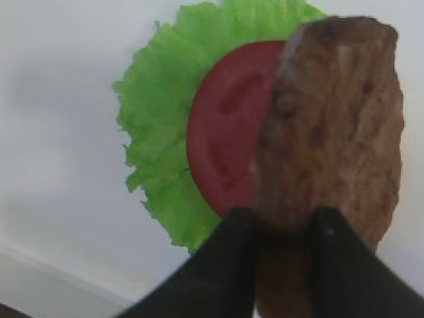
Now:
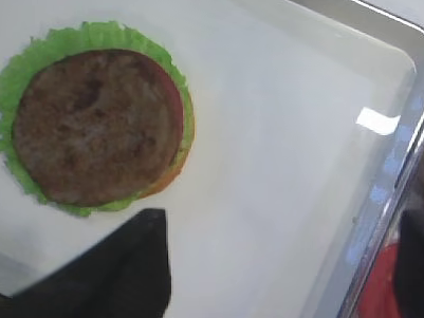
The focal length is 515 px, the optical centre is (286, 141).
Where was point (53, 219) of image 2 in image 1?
hidden
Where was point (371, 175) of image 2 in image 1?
out of view
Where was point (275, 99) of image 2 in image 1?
out of view
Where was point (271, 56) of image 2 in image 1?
out of view
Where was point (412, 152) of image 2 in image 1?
out of view
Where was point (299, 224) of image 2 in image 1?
out of view
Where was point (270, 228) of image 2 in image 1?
out of view
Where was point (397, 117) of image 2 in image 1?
out of view
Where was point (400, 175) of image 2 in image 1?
out of view
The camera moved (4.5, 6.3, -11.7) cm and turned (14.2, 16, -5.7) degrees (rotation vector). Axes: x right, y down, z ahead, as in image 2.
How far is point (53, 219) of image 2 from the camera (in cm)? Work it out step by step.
In image 1: hidden, so can't triangulate
Estimated depth ≈ 32.8 cm
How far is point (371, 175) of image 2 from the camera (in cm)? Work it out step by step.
In image 1: out of view, so can't triangulate
Estimated depth ≈ 34.1 cm
